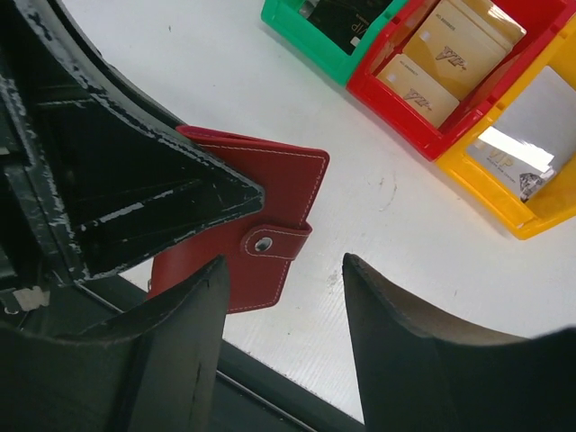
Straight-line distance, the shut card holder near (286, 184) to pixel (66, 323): 0.343 meters.
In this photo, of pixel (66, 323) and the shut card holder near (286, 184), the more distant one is pixel (66, 323).
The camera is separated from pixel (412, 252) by 0.379 meters.
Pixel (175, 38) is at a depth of 0.405 meters.
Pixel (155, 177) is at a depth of 0.132 meters.
